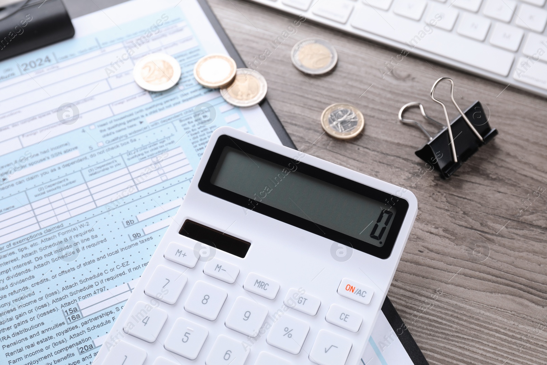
From the viewpoint, the silver and gold coin at (157, 72) is farther than the calculator lcd display at (306, 197) by approximately 0.058 meters.
Going straight from the binder clip silver handle at (448, 118) to the calculator lcd display at (306, 197) covers 0.097 meters.
Looking through the camera, the binder clip silver handle at (448, 118) is about 0.274 meters away.
Between the spot at (89, 56) and the spot at (421, 279), the object deeper in the scene is the spot at (89, 56).
As the crow flies, the silver and gold coin at (157, 72) to the keyboard key at (434, 40) is 0.157 meters.
